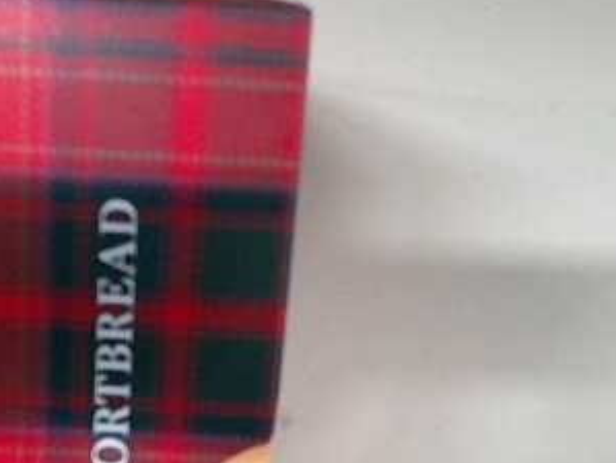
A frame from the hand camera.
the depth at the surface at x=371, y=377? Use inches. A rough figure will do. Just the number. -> 8
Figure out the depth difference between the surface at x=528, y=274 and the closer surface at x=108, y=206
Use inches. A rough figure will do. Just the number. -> 5
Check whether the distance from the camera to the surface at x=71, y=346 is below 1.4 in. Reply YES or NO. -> NO
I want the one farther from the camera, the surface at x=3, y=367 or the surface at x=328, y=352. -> surface at x=328, y=352
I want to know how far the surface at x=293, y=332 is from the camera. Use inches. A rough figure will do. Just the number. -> 8
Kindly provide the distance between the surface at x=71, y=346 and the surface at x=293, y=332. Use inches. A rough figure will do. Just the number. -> 4
